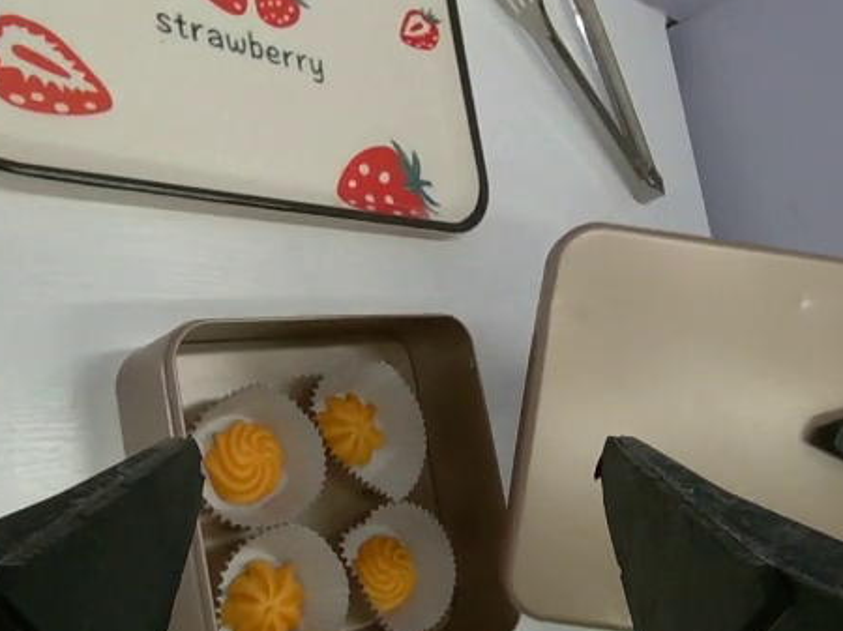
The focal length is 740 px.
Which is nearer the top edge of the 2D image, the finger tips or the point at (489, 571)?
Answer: the finger tips
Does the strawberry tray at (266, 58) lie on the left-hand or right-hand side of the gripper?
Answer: left
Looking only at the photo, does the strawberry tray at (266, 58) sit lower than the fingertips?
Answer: no
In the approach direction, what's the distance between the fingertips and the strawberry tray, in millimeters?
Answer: 331
